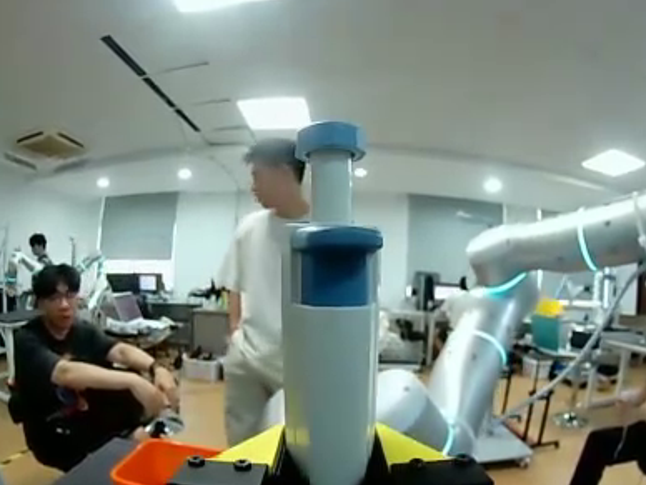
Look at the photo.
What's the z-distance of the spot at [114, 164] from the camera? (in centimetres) 376.2 cm
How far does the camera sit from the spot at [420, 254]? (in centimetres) 535.3 cm
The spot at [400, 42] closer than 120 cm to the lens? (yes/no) no
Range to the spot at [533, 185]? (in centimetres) 421.2 cm
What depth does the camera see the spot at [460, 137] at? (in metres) 3.327 m
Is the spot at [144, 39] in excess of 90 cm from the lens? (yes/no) yes
